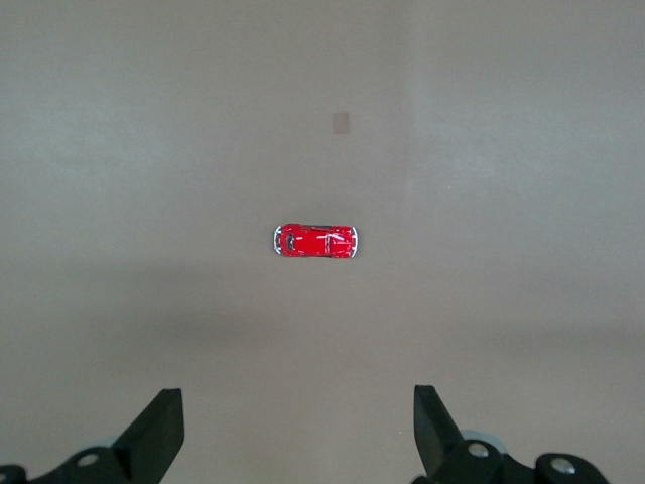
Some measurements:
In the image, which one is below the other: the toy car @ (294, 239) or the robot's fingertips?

the robot's fingertips

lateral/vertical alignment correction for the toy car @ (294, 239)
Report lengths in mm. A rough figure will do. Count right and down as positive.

[-32, -39]

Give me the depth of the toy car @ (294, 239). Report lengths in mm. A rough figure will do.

533

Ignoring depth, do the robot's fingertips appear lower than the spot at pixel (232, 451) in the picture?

no

